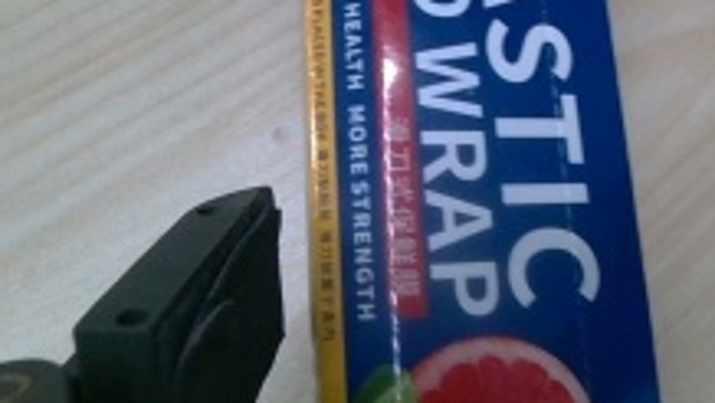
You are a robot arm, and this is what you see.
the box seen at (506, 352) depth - 0.096 metres
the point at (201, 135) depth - 0.160 metres
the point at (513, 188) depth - 0.101 metres
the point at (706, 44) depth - 0.167 metres
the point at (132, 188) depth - 0.157 metres
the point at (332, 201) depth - 0.102 metres
